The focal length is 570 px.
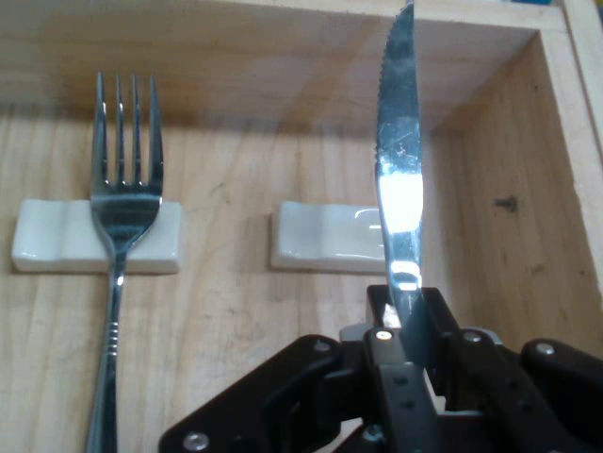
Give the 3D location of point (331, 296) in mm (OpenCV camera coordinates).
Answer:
(15, 37, 295)

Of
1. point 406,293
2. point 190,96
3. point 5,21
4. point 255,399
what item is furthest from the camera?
point 190,96

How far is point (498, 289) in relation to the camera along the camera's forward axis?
29.1cm

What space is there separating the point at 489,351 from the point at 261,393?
5.2cm

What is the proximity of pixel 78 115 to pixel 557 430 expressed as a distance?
0.961 ft

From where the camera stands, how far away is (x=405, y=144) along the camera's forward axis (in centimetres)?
18.5

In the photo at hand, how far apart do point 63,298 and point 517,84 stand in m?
0.25

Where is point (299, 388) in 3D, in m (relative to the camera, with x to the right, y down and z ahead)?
(-0.001, 0.035, 0.124)

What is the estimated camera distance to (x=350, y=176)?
32.6 centimetres

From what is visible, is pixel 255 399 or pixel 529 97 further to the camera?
pixel 529 97

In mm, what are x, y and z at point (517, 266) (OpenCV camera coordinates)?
(103, 20, 275)

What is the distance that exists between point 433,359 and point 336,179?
184 millimetres

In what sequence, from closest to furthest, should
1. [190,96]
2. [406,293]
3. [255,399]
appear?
[255,399] < [406,293] < [190,96]

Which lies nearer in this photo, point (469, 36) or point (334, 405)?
point (334, 405)

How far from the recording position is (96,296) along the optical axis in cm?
27.7

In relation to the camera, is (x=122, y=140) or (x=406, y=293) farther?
(x=122, y=140)

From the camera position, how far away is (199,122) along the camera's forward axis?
32.7 centimetres

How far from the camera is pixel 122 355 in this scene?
26.9cm

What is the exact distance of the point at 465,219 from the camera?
322mm

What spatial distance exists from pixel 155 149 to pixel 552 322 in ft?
0.67

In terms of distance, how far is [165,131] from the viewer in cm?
32.2

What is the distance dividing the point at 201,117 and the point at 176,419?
0.17 metres

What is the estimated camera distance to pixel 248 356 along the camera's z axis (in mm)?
276
